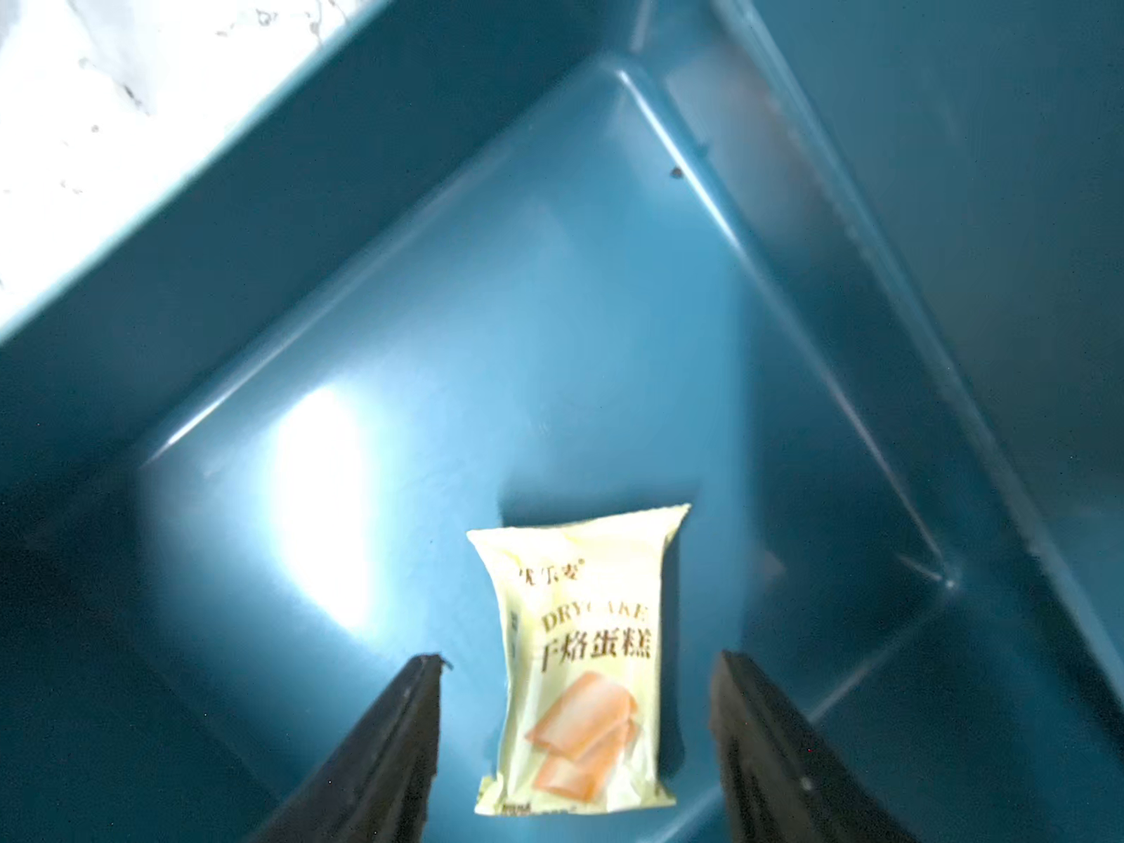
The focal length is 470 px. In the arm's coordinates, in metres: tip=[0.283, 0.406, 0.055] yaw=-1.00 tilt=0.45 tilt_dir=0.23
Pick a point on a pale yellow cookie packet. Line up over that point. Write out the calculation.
Pale yellow cookie packet: pixel (574, 574)
Spot straight below the gripper: (549, 618)
Gap right in the image ~ 0.006 m
Gap up in the image ~ 0.010 m
Image right, in the arm's axes = (cos(yaw), sin(yaw)) = (cos(-1.00), sin(-1.00)) = (0.540, -0.841)
Image up, in the arm's axes = (-sin(yaw), cos(yaw)) = (0.841, 0.540)
Move = gap right * image right + gap up * image up = 0.006 * (0.540, -0.841) + 0.010 * (0.841, 0.540) = (0.012, 0.000) m
New position = tip + move = (0.283, 0.406) + (0.012, 0.000) = (0.295, 0.406) m
Length of the move = sqrt(0.012**2 + 0.000**2) = 0.012 m
Lined up to begin with (within 0.02 m)? 0.012 < 0.02, so yes
